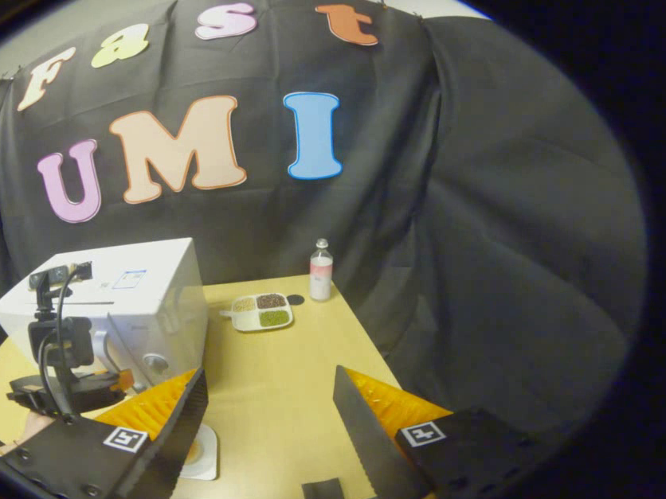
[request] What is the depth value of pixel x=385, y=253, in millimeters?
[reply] 910 mm.
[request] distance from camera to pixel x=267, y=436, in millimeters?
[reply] 308 mm.
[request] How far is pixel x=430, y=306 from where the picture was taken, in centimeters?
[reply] 90.1 cm.
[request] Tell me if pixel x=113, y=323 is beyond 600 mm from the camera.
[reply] No.
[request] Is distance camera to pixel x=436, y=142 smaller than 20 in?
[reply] No.
